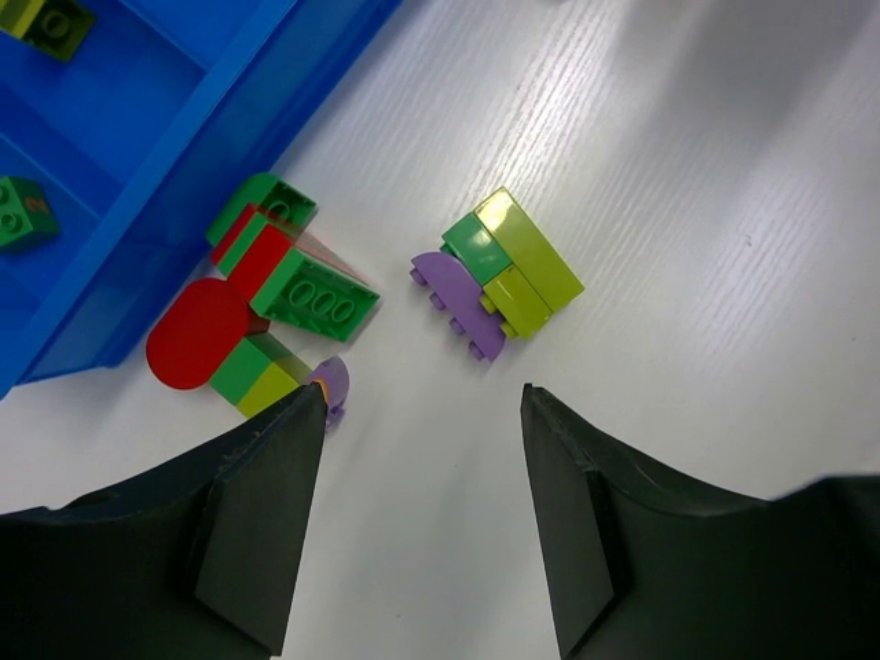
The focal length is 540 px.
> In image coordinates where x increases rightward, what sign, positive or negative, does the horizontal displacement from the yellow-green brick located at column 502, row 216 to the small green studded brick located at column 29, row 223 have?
negative
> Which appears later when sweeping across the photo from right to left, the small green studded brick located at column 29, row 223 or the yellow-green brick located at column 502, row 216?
the small green studded brick
